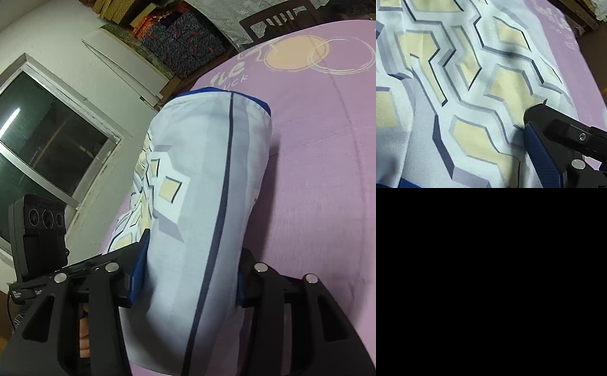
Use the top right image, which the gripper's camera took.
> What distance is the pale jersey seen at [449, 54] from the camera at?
I'd say 12 centimeters.
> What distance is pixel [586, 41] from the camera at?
I'd say 168 centimeters.
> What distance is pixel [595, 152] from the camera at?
I'd say 11 centimeters.
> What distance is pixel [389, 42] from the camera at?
I'd say 10 centimeters.
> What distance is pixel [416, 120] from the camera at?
I'd say 9 centimeters.
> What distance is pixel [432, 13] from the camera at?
I'd say 12 centimeters.
